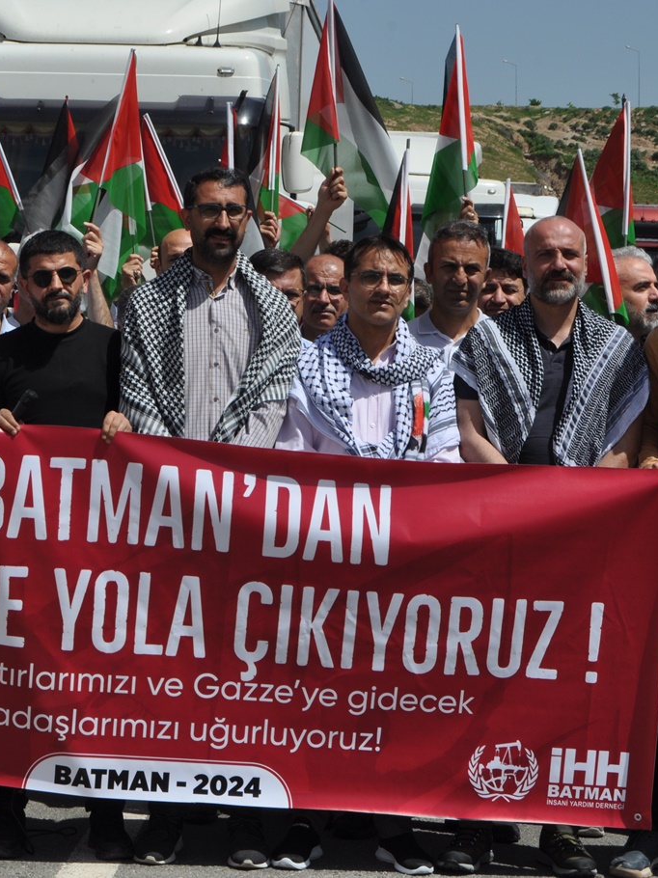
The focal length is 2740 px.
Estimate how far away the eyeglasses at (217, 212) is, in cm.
732.0
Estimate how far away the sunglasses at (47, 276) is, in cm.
756.0
